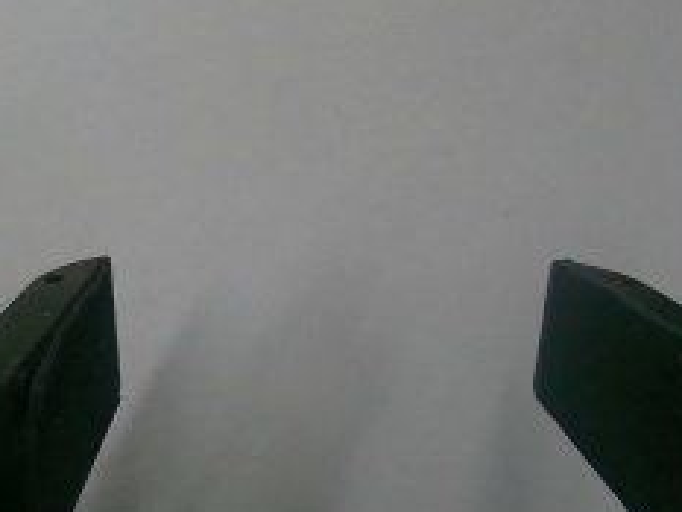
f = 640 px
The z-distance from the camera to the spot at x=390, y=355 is 0.143 meters.
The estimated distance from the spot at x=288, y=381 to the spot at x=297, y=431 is 0.011 meters.
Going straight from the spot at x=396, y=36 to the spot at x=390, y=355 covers 0.095 meters.
